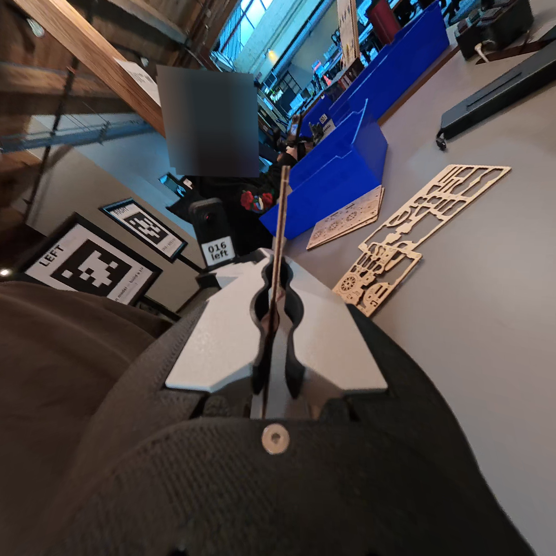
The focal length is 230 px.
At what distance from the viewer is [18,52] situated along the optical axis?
8.455ft

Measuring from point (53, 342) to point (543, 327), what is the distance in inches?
18.32

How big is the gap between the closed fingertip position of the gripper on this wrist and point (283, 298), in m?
0.291

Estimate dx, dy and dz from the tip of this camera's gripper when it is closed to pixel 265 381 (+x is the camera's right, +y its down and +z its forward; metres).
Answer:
(-0.018, 0.167, 0.193)

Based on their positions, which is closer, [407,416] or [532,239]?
[407,416]

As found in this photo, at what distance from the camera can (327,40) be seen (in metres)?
4.919

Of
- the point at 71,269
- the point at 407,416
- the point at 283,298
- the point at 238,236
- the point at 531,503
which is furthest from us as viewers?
the point at 238,236

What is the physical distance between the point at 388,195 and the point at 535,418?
0.353 meters

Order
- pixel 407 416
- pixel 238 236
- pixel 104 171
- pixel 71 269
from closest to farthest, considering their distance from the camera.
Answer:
pixel 407 416
pixel 71 269
pixel 238 236
pixel 104 171

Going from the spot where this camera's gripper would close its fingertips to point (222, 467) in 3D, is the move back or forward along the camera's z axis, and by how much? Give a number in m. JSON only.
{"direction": "back", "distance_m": 0.107}

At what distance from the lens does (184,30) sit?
460.2 cm

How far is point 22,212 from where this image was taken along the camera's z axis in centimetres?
404.6

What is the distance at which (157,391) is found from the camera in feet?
0.206

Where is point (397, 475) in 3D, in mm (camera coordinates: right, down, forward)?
(23, 38, 45)

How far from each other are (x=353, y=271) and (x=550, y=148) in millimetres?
230

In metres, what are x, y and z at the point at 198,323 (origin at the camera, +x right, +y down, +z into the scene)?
(-0.029, 0.016, 0.085)

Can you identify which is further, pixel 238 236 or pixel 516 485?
pixel 238 236

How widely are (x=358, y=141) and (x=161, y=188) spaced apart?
16.047ft

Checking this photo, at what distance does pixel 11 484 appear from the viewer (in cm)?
17.6

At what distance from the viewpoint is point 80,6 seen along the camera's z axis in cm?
266.2

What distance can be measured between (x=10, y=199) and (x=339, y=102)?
18.421 feet

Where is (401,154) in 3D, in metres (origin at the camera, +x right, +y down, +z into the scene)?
(0.243, -0.244, 0.460)

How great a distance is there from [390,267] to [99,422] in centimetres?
30.5

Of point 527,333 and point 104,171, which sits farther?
point 104,171

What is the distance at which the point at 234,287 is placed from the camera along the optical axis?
10.3 cm

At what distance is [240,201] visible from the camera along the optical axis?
109.6 cm

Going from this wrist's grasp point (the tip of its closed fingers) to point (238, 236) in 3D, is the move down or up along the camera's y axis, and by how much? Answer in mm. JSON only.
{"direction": "up", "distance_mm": 193}
